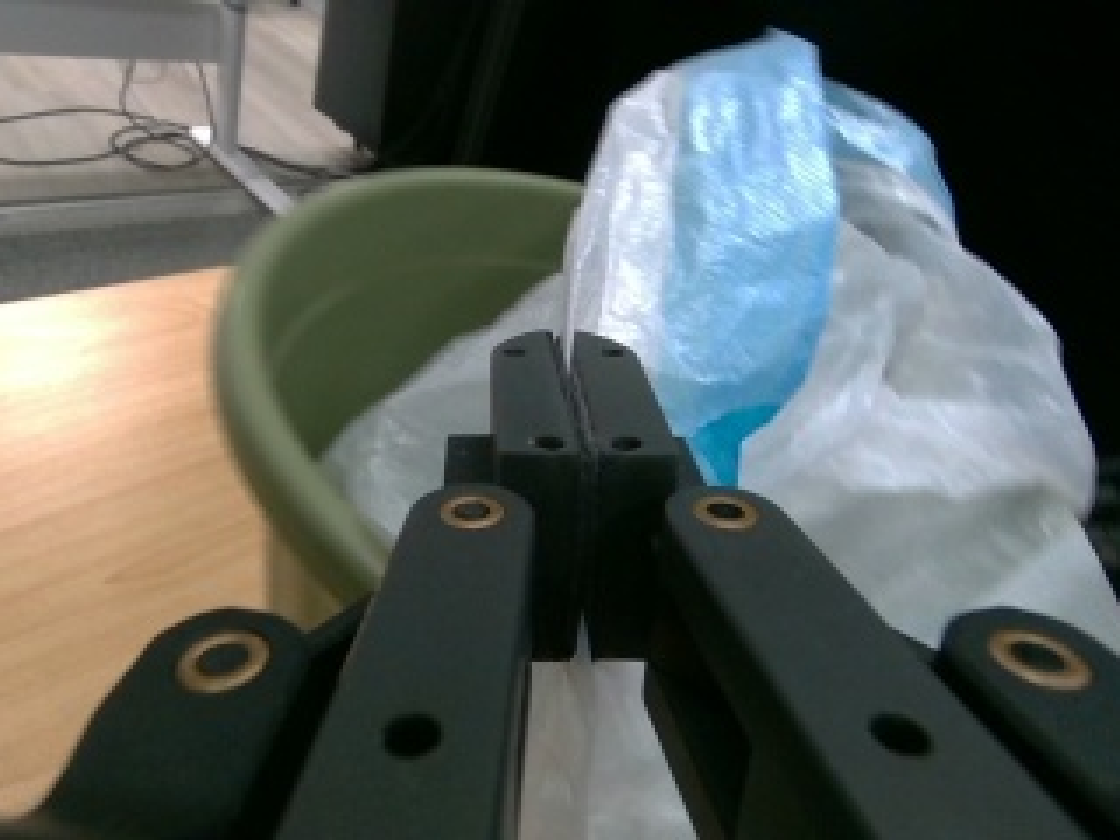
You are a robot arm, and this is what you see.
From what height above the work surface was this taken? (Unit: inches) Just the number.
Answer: 11
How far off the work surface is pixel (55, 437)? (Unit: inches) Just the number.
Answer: 0
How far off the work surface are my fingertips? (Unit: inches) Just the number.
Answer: 9
